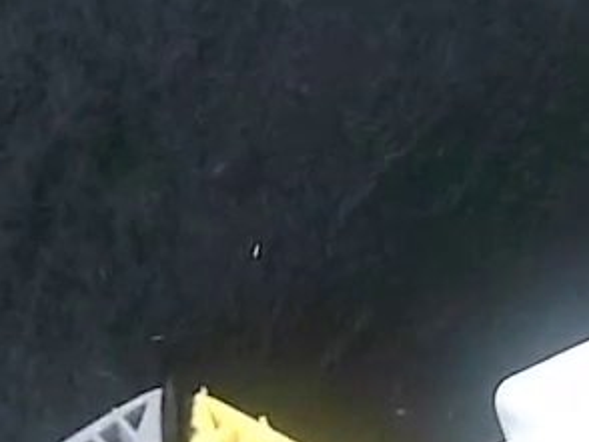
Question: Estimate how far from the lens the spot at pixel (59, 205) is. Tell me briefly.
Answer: It's about 0.132 meters away.

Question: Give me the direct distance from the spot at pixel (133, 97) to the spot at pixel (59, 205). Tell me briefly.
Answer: ~0.019 meters

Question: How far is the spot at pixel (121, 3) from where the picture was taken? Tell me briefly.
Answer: 0.136 meters.

